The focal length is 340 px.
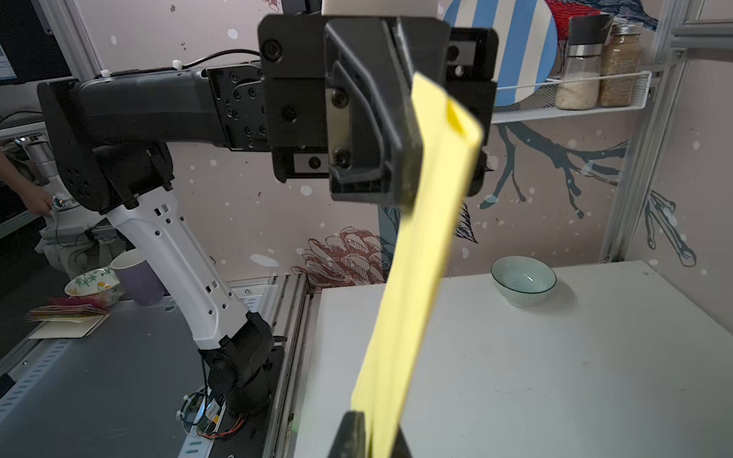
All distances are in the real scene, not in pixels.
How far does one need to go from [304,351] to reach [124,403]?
0.297 metres

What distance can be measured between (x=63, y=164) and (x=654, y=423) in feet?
2.519

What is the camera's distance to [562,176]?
0.729 m

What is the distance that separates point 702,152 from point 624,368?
0.387m

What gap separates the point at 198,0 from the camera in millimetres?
573

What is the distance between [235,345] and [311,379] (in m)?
0.164

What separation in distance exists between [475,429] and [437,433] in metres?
0.053

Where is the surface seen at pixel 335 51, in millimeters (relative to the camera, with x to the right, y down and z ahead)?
(-11, -57, 118)

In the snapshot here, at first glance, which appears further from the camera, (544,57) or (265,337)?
(544,57)

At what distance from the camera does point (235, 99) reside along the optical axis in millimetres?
253

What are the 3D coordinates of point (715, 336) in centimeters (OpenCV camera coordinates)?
(57.3, 16.6, 54.9)

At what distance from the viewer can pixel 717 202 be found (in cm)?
57.6

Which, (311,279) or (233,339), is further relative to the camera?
(311,279)

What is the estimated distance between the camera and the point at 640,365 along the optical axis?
520mm

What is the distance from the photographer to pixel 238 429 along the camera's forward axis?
48.3 centimetres

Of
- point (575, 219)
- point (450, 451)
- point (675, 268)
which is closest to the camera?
point (450, 451)

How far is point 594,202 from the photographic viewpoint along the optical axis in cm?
75.4

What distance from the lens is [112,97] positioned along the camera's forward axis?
306mm

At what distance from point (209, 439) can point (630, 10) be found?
0.948 m

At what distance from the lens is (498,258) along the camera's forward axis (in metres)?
0.812

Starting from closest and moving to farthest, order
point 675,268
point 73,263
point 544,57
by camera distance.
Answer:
point 544,57 → point 675,268 → point 73,263

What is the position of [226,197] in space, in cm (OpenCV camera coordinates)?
(-30.2, -6.2, 72.8)
